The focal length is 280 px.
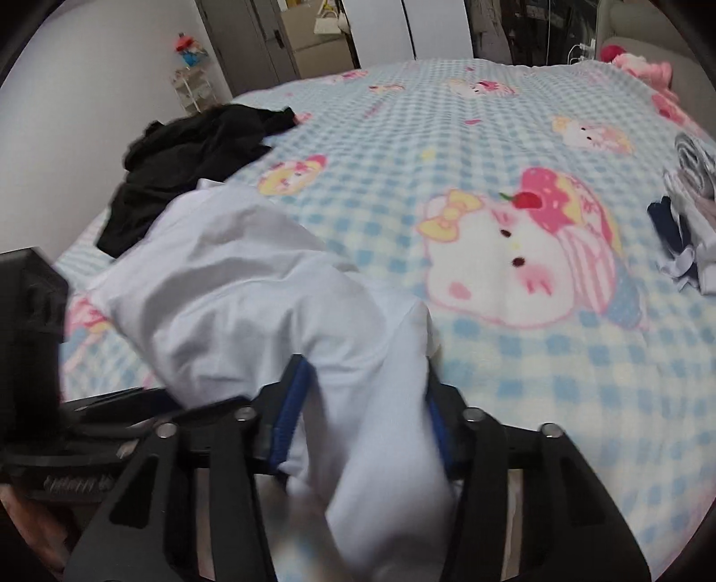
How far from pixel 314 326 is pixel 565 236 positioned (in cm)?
20.2

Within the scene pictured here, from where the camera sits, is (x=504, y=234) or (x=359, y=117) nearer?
(x=504, y=234)

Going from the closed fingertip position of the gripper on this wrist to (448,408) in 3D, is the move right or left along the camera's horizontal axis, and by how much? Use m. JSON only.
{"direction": "right", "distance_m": 0.030}

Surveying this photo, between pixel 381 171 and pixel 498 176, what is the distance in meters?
0.14

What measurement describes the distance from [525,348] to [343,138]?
1.363 ft

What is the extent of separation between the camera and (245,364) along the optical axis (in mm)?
125

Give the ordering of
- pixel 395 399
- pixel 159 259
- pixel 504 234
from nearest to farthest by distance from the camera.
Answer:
pixel 395 399, pixel 159 259, pixel 504 234

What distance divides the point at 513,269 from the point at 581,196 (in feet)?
0.44

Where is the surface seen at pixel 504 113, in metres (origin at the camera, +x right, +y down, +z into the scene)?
(0.268, -0.321, 0.368)

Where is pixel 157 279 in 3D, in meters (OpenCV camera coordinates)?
(-0.115, -0.007, 0.129)

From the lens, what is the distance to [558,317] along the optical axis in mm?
134

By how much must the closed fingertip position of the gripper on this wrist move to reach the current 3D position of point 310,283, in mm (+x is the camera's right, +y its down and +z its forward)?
(-24, -40, 10)

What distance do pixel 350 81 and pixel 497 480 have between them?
1135 mm

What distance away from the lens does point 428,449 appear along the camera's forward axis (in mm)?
76

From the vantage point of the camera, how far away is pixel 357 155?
341 millimetres

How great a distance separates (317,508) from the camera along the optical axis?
0.10 metres

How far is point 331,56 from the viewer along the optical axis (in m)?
1.46

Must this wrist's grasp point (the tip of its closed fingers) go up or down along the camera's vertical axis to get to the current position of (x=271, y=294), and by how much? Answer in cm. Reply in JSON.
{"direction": "up", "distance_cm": 3.5}

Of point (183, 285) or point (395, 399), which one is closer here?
point (395, 399)

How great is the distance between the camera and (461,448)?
6.6 cm

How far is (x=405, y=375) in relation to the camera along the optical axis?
10.2cm

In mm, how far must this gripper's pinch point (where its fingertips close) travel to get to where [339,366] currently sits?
15

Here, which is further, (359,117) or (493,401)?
(359,117)

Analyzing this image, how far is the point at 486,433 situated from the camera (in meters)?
0.07

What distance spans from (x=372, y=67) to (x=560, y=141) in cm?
104.9

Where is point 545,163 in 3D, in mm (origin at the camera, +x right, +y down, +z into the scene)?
(224, -151, 242)

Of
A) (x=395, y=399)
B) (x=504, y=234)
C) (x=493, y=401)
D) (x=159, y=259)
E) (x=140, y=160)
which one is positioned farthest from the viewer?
(x=140, y=160)
